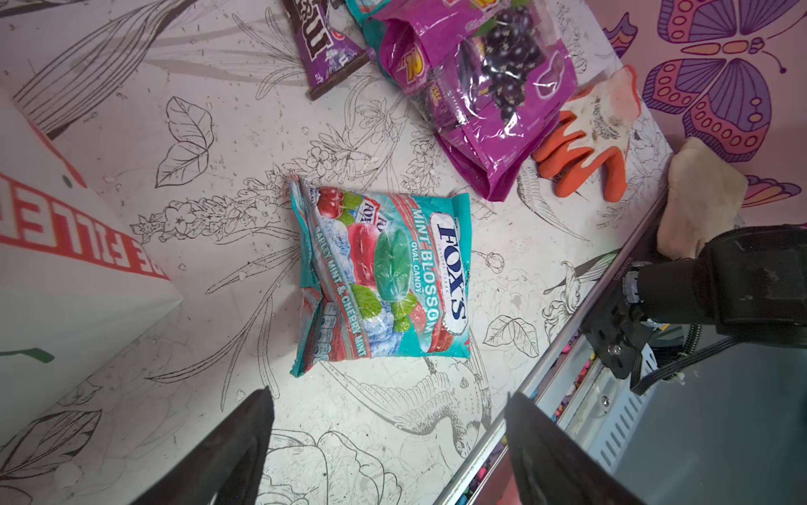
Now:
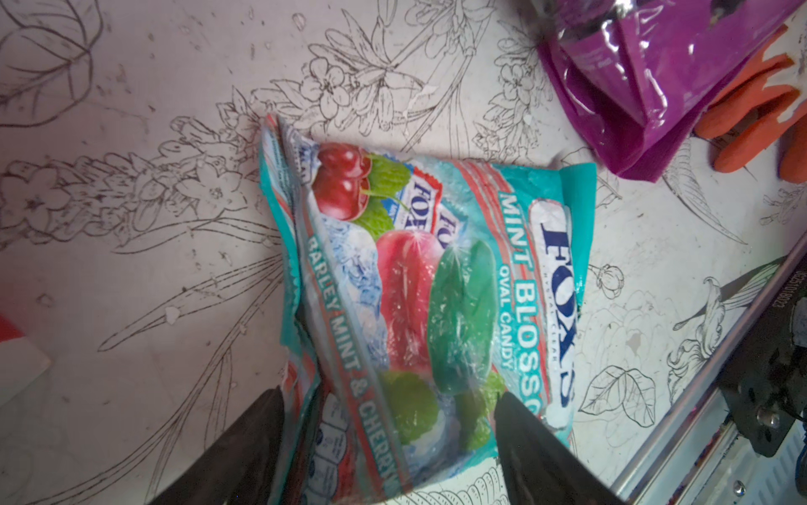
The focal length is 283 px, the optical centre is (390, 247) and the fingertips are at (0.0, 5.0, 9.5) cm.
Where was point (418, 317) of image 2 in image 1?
[368, 261]
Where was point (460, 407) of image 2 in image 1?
[393, 308]
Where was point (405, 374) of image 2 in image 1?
[363, 286]
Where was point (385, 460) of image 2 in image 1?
[354, 324]
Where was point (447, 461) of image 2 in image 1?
[388, 335]
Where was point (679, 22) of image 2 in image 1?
[489, 125]
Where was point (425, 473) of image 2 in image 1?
[376, 339]
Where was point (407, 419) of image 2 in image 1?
[365, 308]
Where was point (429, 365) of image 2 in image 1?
[375, 285]
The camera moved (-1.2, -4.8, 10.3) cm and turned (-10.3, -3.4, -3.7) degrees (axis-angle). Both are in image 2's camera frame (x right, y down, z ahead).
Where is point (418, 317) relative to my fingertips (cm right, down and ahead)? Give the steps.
In image 1: (368, 261)
Lens distortion: small
With the camera's turn undone = (368, 261) rotated by (10.3, 3.4, 3.7) degrees = (386, 209)
Disparity in y = 209 - 317 = -108 px
Pixels from centre = 209 - 247 = -38 px
Depth = (focal length * move down - pixels from centre * move ahead) / disparity = (283 * (-4.8) - (-38) * 10.3) / (-108) = (-1358.4 - (-391.4)) / (-108) = -967 / (-108) = 9.0 cm
Right of the camera = (x - centre x) * depth / focal length = (418 - 390) * 9.0 / 283 = 0.9 cm
Down from the camera = (y - centre y) * depth / focal length = (317 - 247) * 9.0 / 283 = 2.2 cm
From the fingertips = (right, down, depth) - fingertips = (0.9, 2.2, 9.0) - (0.0, 5.0, 9.5) = (0.9, -2.8, -0.5) cm
Would closing now pinch that exact spot? no
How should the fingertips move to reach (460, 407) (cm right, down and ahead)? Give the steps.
In image 1: (393, 308)
Lens distortion: small
With the camera's turn undone = (393, 308) rotated by (10.3, 3.4, 3.7) degrees = (407, 257)
Disparity in y = 257 - 407 = -150 px
Pixels from centre = 257 - 247 = 10 px
Depth = (focal length * move down - pixels from centre * move ahead) / disparity = (283 * (-4.8) - 10 * 10.3) / (-150) = (-1358.4 - 103) / (-150) = -1461.4 / (-150) = 9.7 cm
Right of the camera: about 2.4 cm
Down from the camera: about 5.2 cm
From the fingertips = (right, down, depth) - fingertips = (2.4, 5.2, 9.7) - (0.0, 5.0, 9.5) = (2.4, 0.2, 0.2) cm
Would closing now pinch that exact spot? maybe
